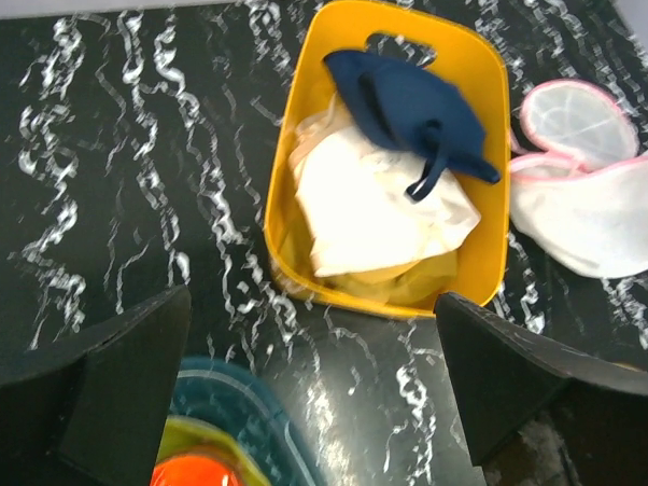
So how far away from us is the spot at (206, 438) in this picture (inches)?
about 13.9 inches
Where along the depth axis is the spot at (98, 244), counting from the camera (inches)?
about 16.3 inches
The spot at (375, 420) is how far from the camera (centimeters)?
about 41.1 centimeters
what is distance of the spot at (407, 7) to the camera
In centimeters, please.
about 60.4 centimeters
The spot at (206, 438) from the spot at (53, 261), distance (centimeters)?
about 22.5 centimeters
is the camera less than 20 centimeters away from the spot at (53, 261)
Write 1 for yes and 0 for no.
0
